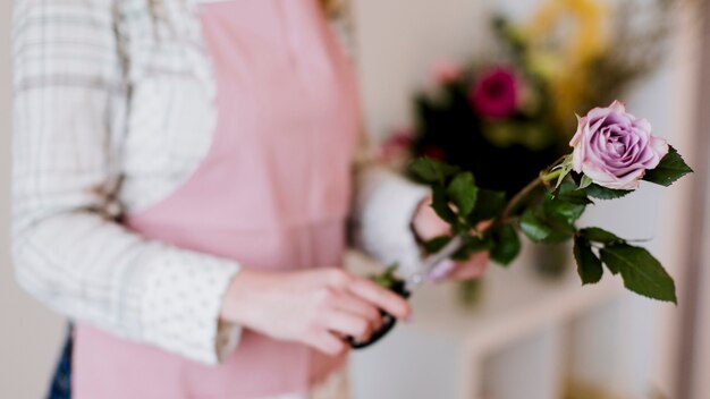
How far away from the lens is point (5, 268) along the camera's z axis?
109 centimetres

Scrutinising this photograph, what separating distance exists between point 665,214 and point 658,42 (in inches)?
21.4

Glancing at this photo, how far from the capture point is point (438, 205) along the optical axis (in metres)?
0.79

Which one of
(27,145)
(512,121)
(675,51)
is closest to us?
(27,145)

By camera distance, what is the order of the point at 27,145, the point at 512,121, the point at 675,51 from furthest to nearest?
1. the point at 675,51
2. the point at 512,121
3. the point at 27,145

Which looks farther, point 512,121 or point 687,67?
point 687,67

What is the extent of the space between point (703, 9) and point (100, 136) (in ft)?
6.00

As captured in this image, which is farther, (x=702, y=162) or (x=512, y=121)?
(x=702, y=162)

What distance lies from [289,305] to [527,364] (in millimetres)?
1346

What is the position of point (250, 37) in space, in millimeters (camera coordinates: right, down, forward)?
(-108, -167, 917)

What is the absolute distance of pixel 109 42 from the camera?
822 mm

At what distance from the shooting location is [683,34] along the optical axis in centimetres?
229

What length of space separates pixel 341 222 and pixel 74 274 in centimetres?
34

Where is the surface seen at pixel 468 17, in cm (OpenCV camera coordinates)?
(28, -45, 219)

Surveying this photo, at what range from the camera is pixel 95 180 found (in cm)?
82

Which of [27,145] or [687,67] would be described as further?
[687,67]

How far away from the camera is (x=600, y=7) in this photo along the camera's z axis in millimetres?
2086

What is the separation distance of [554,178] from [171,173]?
15.5 inches

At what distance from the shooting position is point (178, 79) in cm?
86

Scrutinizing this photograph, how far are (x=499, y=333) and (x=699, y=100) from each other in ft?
3.98

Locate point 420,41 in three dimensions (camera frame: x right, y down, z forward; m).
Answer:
(0.15, -0.36, 2.04)

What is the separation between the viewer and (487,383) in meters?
2.09

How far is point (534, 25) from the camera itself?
81.1 inches
